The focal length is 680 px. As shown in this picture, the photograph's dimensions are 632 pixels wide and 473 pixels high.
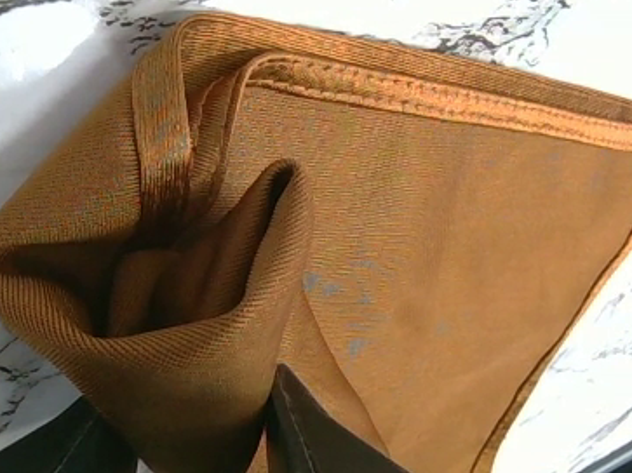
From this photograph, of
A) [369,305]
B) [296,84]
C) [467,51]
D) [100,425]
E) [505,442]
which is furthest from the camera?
[505,442]

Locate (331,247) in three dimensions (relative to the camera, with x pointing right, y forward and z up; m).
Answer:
(0.003, 0.163, -0.003)

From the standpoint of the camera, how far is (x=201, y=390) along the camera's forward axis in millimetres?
110

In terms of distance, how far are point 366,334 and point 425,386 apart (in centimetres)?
4.9

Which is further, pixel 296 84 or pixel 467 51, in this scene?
pixel 467 51

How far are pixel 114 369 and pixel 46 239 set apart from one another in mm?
24

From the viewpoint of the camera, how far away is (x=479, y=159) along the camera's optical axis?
0.18 m

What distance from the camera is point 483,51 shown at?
0.525ft

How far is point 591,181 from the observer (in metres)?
0.22

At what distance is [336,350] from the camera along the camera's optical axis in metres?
0.19

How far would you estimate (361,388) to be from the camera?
0.674ft

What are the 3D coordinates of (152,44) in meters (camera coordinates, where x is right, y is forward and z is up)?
(-0.027, 0.110, 0.031)

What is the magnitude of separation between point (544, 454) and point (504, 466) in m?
0.04

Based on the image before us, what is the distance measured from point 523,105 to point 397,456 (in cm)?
13.3

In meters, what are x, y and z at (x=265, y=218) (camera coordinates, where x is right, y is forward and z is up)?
(-0.009, 0.125, 0.003)

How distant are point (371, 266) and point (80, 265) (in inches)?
3.24

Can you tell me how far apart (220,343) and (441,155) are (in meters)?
0.08

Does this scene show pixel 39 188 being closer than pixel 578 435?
Yes

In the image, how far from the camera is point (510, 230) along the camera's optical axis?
0.21 m

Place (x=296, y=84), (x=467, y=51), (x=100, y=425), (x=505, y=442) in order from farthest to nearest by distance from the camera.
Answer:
(x=505, y=442) > (x=467, y=51) > (x=296, y=84) > (x=100, y=425)

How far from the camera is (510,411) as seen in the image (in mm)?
281

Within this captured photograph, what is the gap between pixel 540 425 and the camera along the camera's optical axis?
319 millimetres
